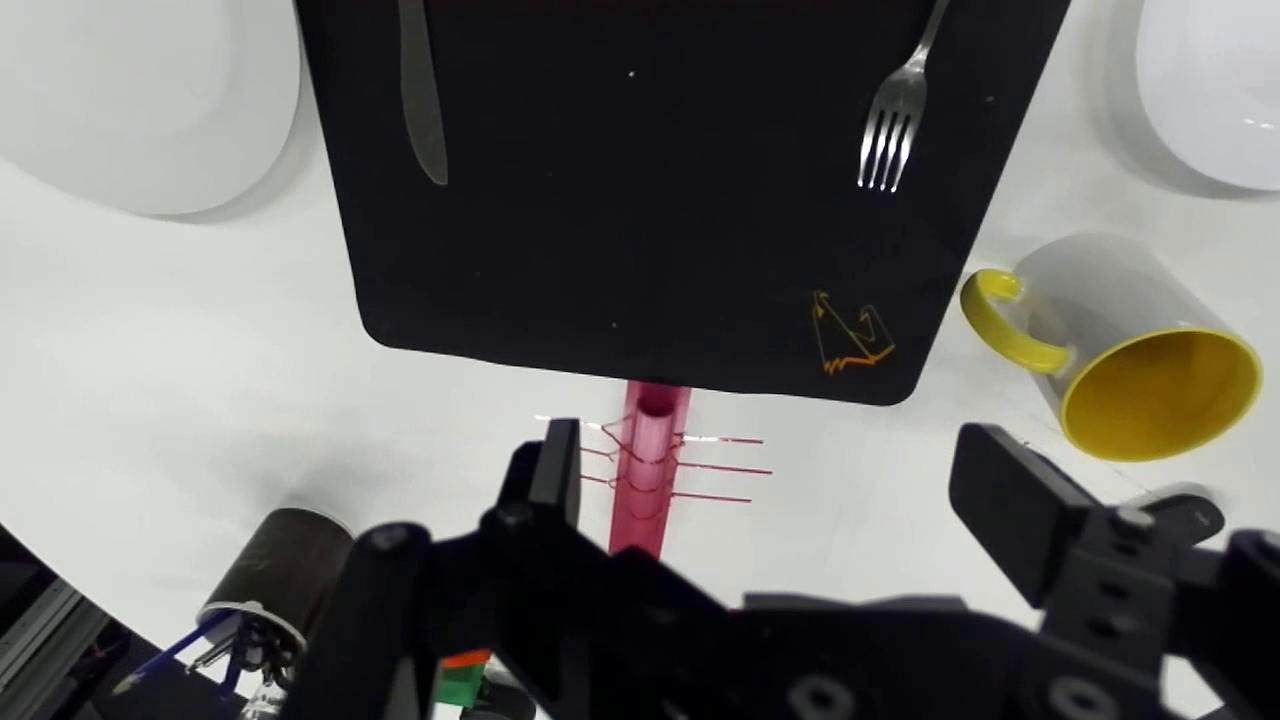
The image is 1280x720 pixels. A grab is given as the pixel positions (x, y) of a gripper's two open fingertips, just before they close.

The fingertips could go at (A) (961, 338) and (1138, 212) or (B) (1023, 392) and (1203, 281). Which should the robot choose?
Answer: B

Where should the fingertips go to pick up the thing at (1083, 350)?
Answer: [[1026, 394], [1210, 289]]

